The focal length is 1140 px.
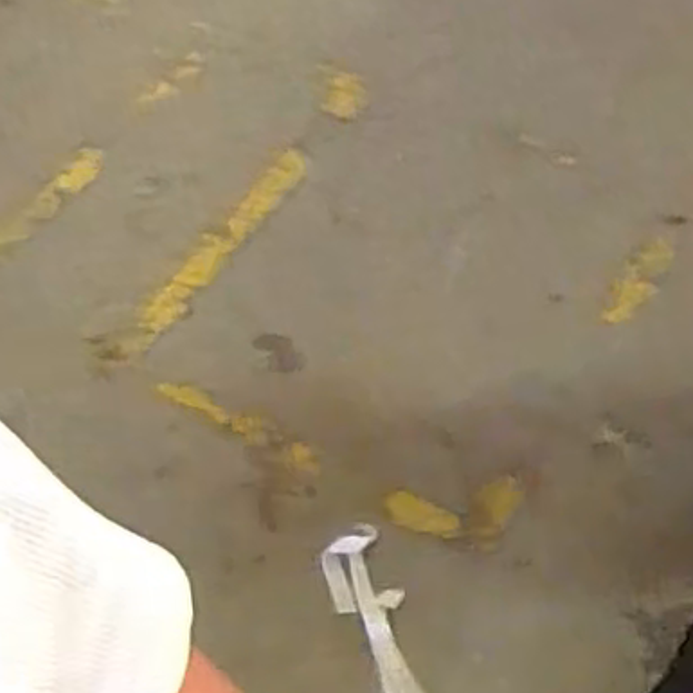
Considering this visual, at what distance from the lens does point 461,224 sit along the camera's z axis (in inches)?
51.09

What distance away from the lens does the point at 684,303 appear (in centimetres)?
118.3

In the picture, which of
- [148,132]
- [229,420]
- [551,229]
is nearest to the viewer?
[229,420]

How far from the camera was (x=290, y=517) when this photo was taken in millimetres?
1056

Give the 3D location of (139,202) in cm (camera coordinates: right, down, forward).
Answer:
(-23.6, -16.1, 133.7)

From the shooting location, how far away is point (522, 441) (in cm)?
108.9

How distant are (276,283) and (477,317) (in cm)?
21.9

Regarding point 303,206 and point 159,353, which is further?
point 303,206

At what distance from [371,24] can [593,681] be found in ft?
3.057

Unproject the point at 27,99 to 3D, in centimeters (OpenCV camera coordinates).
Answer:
(-39.5, -30.0, 147.2)

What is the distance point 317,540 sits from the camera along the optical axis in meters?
1.020

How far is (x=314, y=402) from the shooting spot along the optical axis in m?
1.132

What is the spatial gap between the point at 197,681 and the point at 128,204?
1.031 meters

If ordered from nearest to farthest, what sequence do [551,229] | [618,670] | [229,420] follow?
1. [618,670]
2. [229,420]
3. [551,229]

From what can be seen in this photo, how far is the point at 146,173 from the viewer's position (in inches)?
53.71

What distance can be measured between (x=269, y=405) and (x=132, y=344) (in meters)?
0.168

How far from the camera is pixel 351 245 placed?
127.9 cm

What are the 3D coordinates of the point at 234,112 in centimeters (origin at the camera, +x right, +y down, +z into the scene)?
(-13.4, -27.7, 142.7)

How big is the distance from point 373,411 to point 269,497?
0.140m

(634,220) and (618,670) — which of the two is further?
(634,220)

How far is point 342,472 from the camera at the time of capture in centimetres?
108.5

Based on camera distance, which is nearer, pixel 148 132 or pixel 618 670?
pixel 618 670

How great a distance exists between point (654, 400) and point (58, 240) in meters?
0.674
